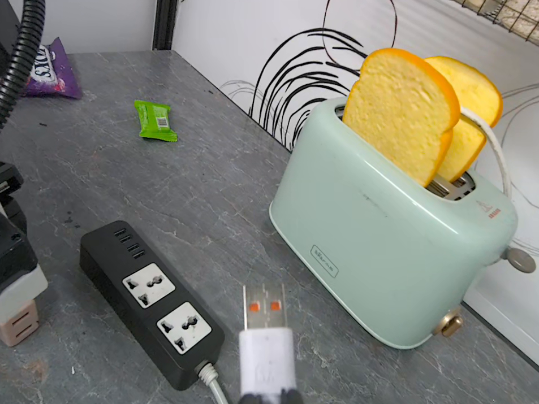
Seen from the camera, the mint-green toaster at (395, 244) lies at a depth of 0.34 m.
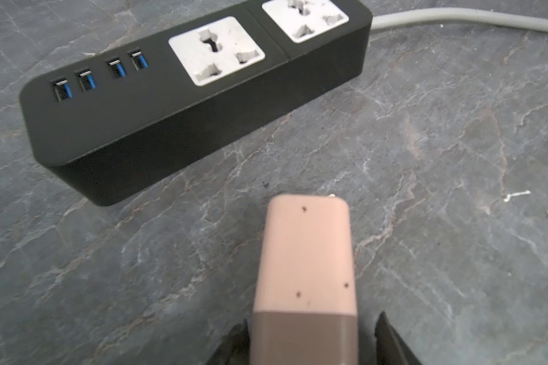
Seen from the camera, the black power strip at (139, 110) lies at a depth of 0.11 m.
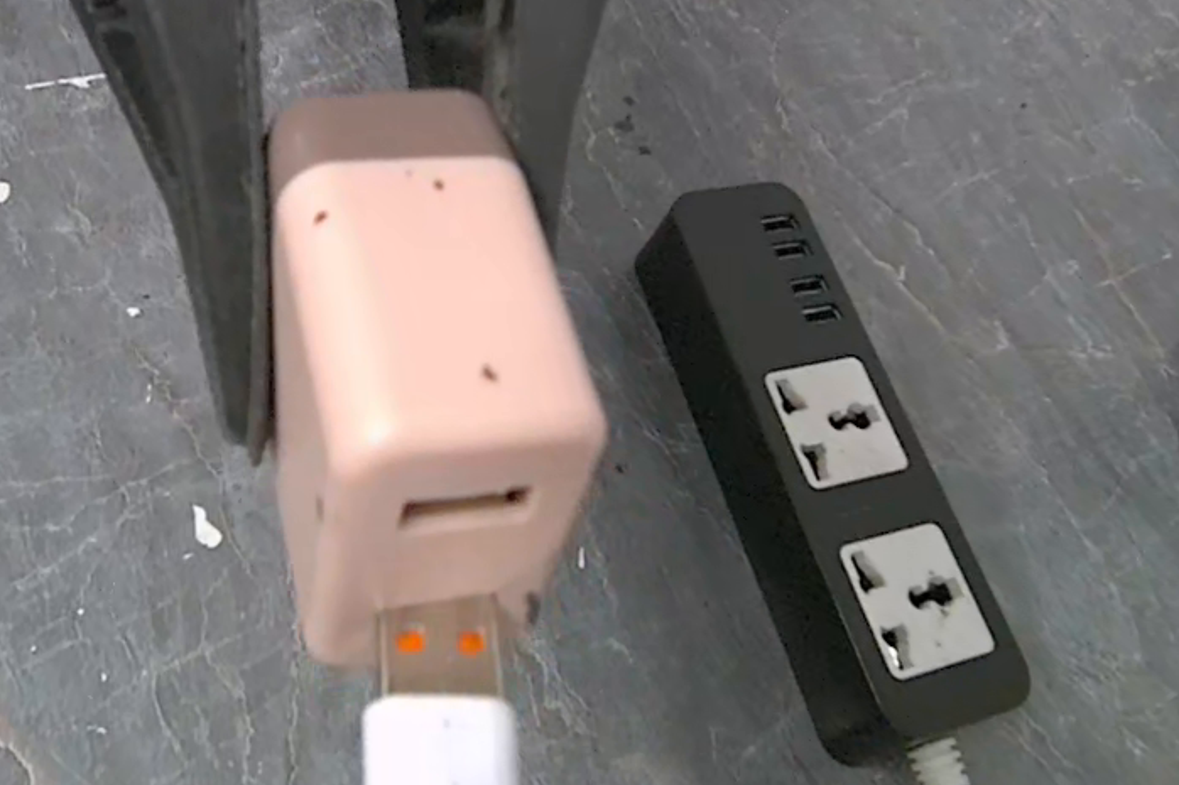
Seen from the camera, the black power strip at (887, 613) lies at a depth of 0.30 m.
